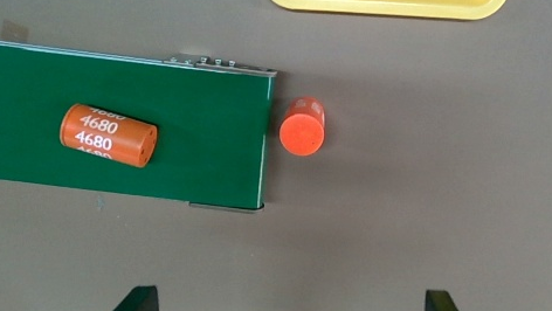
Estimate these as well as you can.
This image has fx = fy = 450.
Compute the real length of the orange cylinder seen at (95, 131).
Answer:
90 millimetres
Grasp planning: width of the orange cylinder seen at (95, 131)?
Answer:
46 millimetres
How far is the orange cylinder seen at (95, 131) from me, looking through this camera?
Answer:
452 millimetres
